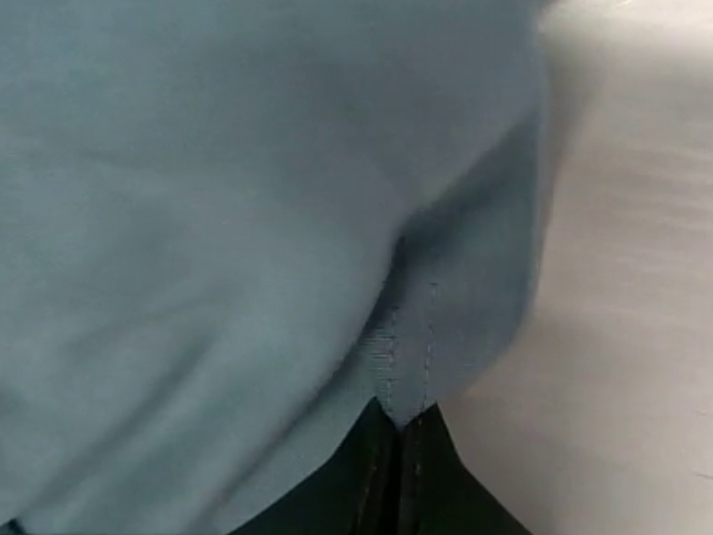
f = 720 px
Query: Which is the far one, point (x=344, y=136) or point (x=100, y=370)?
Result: point (x=100, y=370)
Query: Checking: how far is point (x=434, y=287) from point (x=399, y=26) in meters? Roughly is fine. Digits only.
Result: 0.05
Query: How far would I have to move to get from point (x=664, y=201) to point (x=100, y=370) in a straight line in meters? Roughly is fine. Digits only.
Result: 0.12
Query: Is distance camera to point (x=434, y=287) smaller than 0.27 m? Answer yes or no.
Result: yes
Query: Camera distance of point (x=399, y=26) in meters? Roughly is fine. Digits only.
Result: 0.12
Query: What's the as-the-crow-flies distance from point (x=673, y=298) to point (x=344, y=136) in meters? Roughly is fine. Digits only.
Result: 0.07
